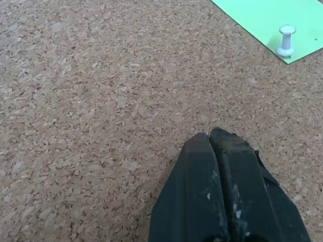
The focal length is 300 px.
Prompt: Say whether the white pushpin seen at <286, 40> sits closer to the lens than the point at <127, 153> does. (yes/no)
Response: no

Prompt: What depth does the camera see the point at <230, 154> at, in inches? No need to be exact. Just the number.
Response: 3

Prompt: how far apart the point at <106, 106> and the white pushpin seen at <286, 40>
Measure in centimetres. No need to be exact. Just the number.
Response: 8

